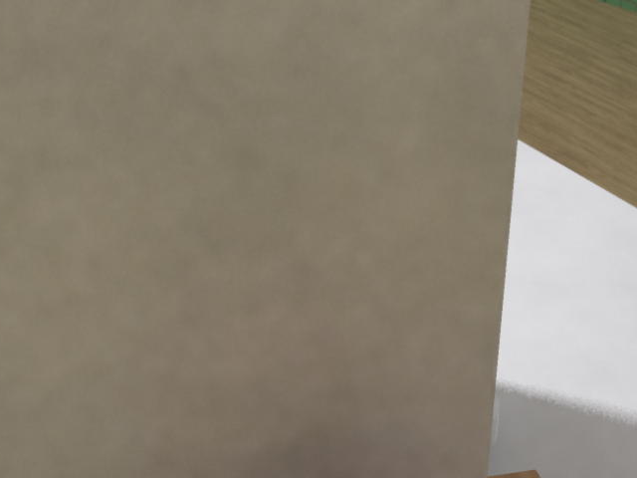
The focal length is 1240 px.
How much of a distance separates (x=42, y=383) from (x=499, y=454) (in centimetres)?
29.3

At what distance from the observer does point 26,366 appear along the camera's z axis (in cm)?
38.3

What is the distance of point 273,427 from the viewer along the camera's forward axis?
42.1cm

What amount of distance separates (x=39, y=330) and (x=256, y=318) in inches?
2.67

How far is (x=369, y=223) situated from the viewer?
39.7 centimetres

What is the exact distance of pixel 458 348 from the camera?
0.43 m

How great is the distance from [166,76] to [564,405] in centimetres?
36.9

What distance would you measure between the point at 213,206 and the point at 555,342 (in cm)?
37.8

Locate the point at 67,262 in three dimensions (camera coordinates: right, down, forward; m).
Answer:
(-0.075, 0.007, 0.372)

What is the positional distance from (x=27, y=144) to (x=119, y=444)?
0.11 m

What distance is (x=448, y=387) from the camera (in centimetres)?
43.6

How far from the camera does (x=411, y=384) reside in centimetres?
43.0

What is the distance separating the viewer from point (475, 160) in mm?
398

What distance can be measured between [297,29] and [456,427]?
164 millimetres

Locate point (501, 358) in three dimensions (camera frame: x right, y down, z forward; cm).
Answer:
(10.2, 6.7, 69.2)

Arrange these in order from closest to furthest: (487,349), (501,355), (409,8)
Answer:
(409,8), (487,349), (501,355)

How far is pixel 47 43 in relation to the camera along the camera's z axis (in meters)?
0.34

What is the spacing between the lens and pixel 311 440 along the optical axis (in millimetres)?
428

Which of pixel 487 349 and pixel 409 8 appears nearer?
pixel 409 8

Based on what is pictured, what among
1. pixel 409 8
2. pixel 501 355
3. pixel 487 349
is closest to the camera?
pixel 409 8

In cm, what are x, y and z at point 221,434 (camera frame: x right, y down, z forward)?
(-3.2, 6.5, 41.6)
